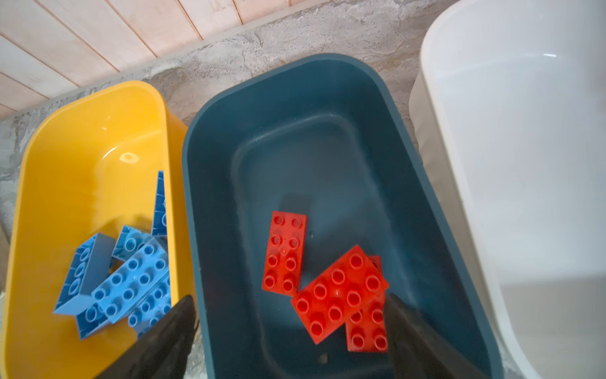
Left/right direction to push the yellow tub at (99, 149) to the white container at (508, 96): right.
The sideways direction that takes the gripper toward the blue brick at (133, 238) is left.
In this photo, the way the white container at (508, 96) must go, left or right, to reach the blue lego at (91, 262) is left.
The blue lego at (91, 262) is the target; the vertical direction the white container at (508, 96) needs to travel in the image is down.
